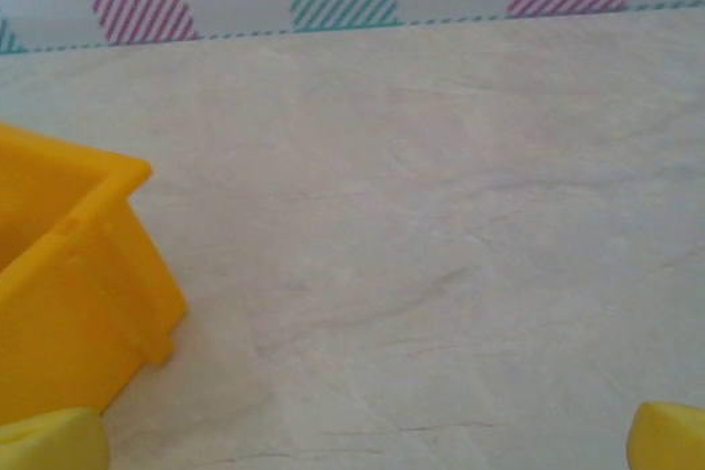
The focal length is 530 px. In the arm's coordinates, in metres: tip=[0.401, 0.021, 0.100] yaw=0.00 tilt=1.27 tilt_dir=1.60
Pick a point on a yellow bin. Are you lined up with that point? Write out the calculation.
Yellow bin: at (58, 326)
Where the gripper would land if it went straight down: below the image
Offset right in the image ≈ -0.099 m
Offset up in the image ≈ 0.055 m
Image right, in the arm's axes = (cos(yaw), sin(yaw)) = (cos(0.00), sin(0.00)) = (1.000, 0.000)
Image up, in the arm's axes = (-sin(yaw), cos(yaw)) = (0.000, 1.000)
Move = offset right * image right + offset up * image up = -0.099 * (1.000, 0.000) + 0.055 * (0.000, 1.000) = (-0.099, 0.055) m
New position = tip + move = (0.401, 0.021) + (-0.099, 0.055) = (0.302, 0.076) m
Distance to move = sqrt((-0.099)^2 + 0.055^2) = 0.113 m
Lined up (within 0.02 m)? 0.113 >= 0.02, so no
